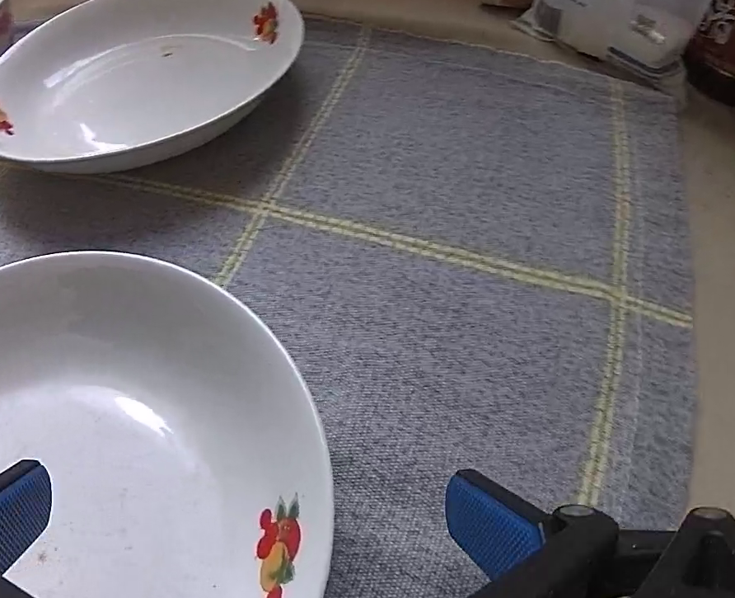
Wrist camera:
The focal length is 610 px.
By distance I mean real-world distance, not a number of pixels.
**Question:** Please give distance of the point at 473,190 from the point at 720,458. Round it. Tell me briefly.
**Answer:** Close to 15cm.

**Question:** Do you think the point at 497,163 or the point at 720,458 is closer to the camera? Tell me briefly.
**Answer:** The point at 720,458 is the nearer one.

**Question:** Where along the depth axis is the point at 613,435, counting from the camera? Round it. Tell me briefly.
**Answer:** 19cm or so.

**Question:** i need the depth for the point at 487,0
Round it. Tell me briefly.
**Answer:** Maybe 36cm.

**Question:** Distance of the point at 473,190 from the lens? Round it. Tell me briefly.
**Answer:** Roughly 26cm from the viewpoint.

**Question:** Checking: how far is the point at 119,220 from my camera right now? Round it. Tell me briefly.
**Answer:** Somewhere near 25cm.

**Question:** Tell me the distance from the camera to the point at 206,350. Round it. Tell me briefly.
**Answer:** The depth is 18cm.

